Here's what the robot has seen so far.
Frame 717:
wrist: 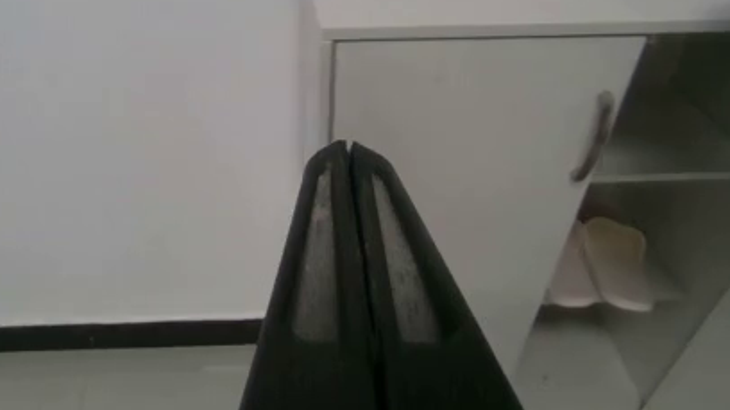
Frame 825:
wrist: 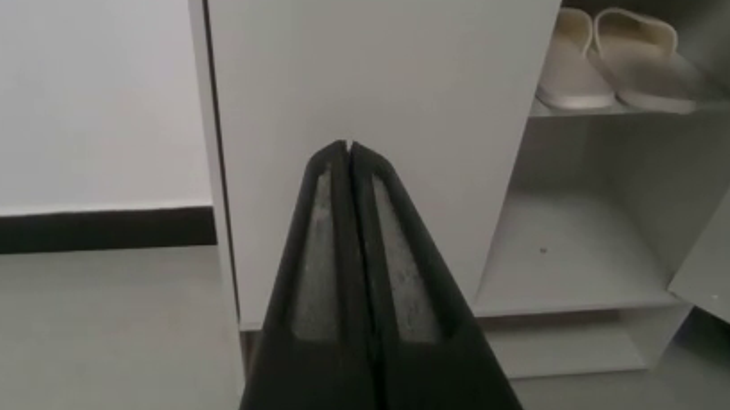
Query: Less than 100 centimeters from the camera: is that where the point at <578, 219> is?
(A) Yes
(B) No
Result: (A) Yes
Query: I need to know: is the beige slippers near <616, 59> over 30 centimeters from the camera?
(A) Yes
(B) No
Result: (A) Yes
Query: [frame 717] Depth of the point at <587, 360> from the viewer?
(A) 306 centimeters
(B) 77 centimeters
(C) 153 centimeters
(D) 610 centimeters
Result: (B) 77 centimeters
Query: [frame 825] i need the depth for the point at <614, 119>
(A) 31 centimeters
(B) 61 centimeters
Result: (B) 61 centimeters
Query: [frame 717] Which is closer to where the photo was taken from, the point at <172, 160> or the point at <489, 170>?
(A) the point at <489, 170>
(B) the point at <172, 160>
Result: (A) the point at <489, 170>
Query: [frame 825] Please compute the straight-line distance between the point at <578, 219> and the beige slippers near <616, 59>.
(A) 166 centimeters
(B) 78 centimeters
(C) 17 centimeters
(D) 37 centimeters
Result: (C) 17 centimeters
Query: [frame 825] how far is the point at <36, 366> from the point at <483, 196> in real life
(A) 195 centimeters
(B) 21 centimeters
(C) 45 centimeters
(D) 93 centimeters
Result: (C) 45 centimeters
